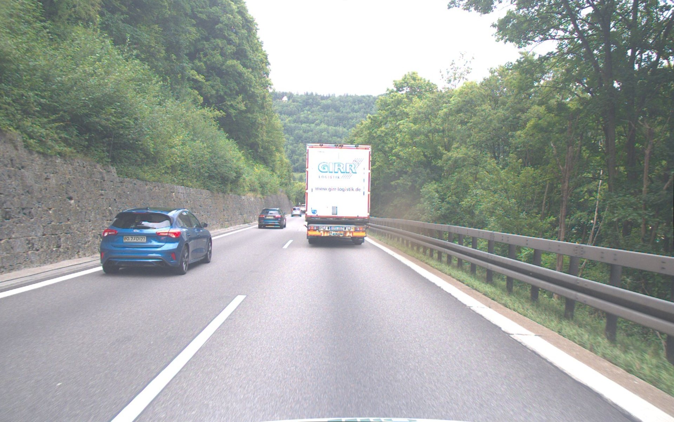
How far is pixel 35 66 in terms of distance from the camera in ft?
48.2

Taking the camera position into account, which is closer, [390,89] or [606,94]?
[606,94]

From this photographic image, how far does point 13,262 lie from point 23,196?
1.75 metres

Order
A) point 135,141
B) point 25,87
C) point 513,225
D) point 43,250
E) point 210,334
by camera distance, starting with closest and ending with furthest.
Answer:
1. point 210,334
2. point 43,250
3. point 25,87
4. point 135,141
5. point 513,225

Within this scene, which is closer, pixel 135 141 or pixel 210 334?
pixel 210 334

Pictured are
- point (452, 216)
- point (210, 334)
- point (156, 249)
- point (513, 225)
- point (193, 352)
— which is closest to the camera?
point (193, 352)

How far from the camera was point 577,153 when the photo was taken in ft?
61.7

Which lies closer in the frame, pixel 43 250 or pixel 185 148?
pixel 43 250

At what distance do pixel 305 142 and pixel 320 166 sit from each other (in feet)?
3.37

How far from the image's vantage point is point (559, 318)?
8994mm

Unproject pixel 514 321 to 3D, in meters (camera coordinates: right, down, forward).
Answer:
(2.49, 1.56, 8.18)

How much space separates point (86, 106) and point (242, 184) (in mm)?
35514

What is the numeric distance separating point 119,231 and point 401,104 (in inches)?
2021

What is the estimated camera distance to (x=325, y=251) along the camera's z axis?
21308 mm

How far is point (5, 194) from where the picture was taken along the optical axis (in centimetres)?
1214

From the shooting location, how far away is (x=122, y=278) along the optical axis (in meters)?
11.9

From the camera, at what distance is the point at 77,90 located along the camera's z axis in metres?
16.9

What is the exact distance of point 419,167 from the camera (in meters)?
54.5

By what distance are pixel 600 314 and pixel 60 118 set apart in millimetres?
14094

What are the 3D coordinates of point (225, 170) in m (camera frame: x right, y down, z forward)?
(-7.60, -2.29, 36.81)

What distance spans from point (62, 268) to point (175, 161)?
14360 mm

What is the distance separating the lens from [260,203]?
2578 inches

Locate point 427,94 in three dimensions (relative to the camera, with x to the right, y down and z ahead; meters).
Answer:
(9.07, -11.55, 60.92)
